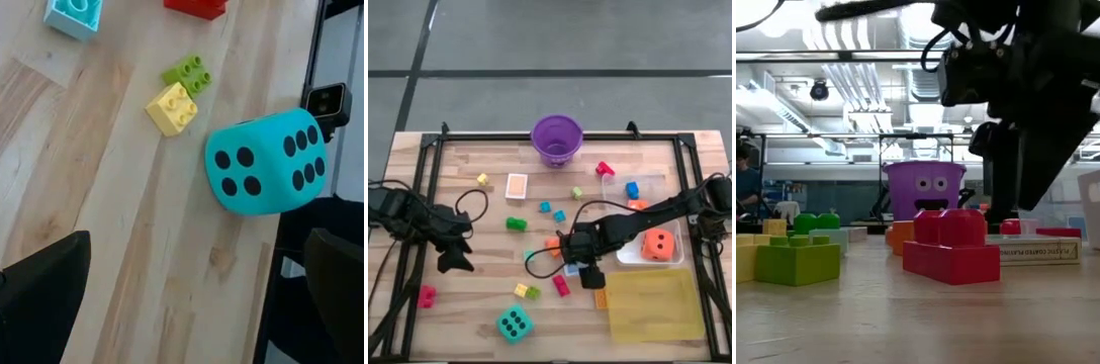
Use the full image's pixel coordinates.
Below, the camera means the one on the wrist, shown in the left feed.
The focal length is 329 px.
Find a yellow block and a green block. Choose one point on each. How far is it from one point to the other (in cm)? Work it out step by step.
Yellow block: at (171, 108), depth ≈ 26.4 cm
Green block: at (186, 73), depth ≈ 27.5 cm
Gap in the image plane ≈ 3.5 cm
Depth gap = 27.5 - 26.4 = 1.1 cm
Straight-line distance = sqrt(gap in the image plane^2 + depth gap^2) = sqrt(3.5^2 + 1.1^2) = 3.7 cm
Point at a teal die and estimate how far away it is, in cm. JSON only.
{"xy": [265, 163], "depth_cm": 25.9}
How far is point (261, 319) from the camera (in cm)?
35.4
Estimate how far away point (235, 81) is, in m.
0.348
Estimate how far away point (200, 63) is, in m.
0.285
